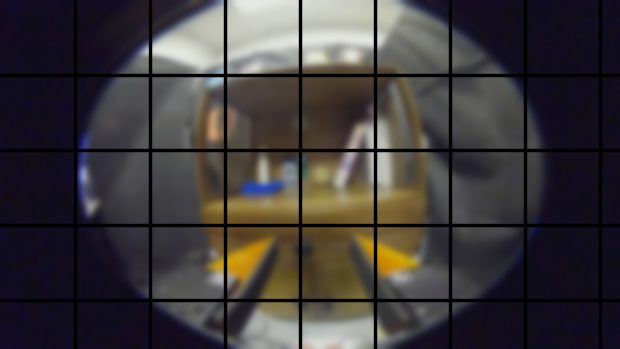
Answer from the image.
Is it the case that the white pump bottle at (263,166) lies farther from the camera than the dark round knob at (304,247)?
yes
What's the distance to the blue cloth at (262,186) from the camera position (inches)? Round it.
21
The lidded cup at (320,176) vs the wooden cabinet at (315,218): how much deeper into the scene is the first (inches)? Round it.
11
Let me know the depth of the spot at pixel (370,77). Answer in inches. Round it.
13
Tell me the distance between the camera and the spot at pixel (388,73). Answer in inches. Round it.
12
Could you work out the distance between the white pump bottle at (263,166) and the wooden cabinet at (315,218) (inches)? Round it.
16
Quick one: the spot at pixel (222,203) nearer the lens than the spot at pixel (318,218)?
no
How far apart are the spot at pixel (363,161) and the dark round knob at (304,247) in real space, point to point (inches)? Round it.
16
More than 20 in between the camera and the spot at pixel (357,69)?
no
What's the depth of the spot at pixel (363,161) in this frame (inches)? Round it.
22
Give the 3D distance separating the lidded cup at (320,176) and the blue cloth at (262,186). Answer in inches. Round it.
8
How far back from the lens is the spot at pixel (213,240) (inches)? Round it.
13
